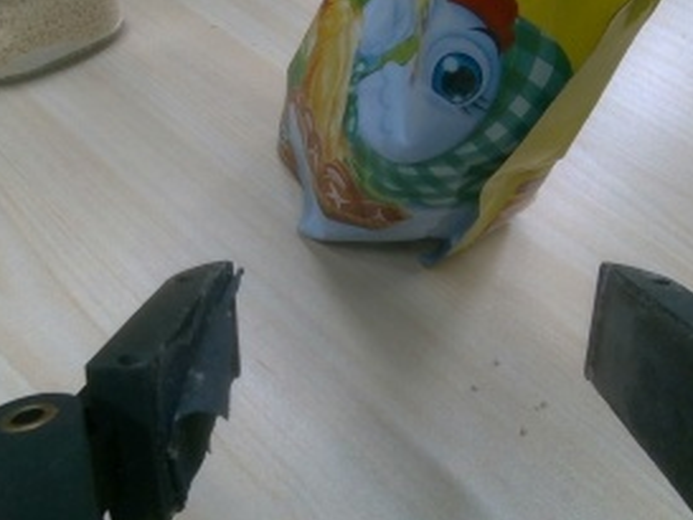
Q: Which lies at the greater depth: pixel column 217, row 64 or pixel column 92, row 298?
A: pixel column 217, row 64
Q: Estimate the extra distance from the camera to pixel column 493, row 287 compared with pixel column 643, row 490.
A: 32 millimetres
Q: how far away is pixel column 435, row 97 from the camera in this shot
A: 105 millimetres
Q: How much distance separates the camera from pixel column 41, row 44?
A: 197 millimetres
